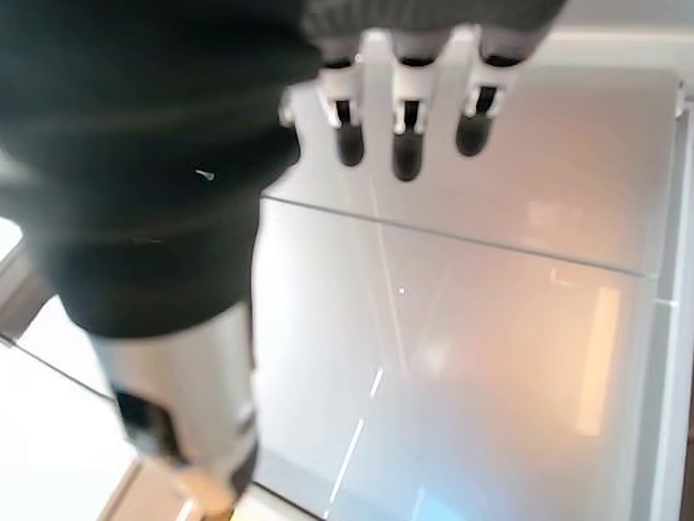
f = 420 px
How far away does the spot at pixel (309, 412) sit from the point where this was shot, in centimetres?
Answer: 56.0 cm
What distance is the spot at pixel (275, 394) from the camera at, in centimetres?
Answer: 58.6 cm
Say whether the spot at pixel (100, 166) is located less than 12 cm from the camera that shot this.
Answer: yep
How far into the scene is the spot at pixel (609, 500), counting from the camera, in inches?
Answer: 18.5 in
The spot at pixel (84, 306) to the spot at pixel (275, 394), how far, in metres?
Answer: 0.555 m
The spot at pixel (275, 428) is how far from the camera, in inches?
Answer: 21.8 in
